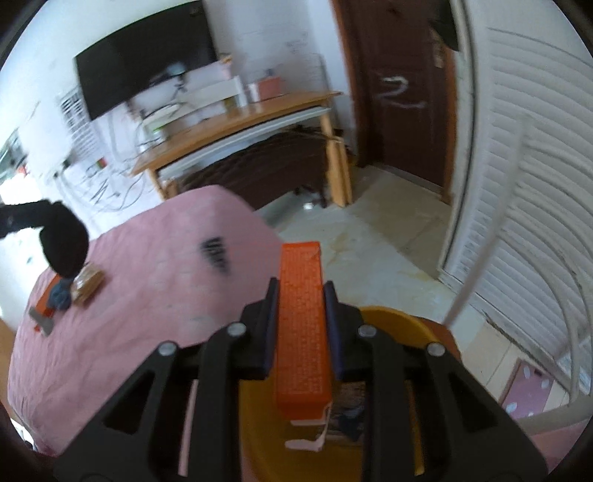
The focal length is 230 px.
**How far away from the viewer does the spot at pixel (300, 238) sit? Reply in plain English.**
I'd estimate 52.9 in.

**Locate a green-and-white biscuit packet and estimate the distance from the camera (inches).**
I don't see any green-and-white biscuit packet in this image.

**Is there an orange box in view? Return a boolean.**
True

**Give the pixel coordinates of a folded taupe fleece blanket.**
No folded taupe fleece blanket in view, so I can't say.

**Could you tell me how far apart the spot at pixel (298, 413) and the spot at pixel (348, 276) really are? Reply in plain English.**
They're about 40.6 in apart.

